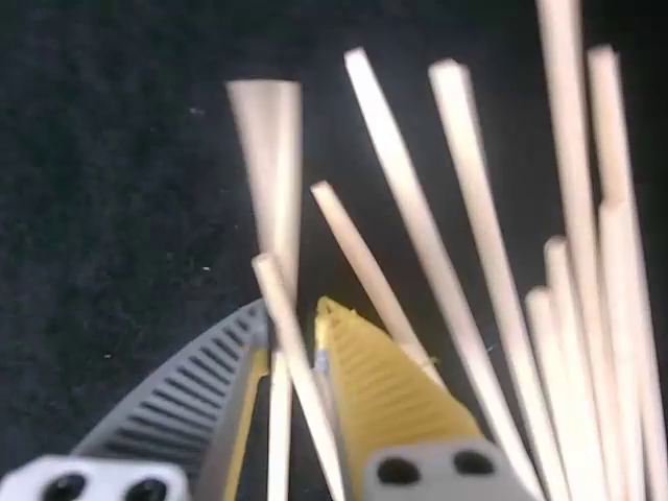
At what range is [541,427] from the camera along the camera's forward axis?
0.429ft

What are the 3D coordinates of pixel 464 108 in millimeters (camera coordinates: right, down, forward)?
(29, -28, 97)

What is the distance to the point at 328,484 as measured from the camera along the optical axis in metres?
0.144

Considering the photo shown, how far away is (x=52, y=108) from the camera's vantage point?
0.095m

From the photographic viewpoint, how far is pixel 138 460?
77 millimetres

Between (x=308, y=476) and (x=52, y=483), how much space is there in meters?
0.089

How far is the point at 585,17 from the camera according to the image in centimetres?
9.0

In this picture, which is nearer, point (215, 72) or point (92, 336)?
point (215, 72)

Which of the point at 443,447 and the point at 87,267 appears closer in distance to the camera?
the point at 443,447

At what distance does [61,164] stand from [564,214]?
0.110 meters

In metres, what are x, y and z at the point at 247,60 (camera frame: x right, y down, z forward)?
(-0.014, -0.035, 0.092)

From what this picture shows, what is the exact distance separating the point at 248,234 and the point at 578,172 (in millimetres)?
73

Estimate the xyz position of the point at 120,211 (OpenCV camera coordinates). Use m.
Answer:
(-0.044, -0.007, 0.105)

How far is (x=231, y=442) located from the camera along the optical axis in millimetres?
89

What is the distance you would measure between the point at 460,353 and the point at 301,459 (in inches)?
2.23

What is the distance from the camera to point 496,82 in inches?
3.73

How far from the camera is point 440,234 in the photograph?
0.109m

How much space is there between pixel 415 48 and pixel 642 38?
0.044 meters

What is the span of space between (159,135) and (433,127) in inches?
2.23

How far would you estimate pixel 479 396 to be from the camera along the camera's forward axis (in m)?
0.130

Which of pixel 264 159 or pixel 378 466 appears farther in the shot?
pixel 264 159
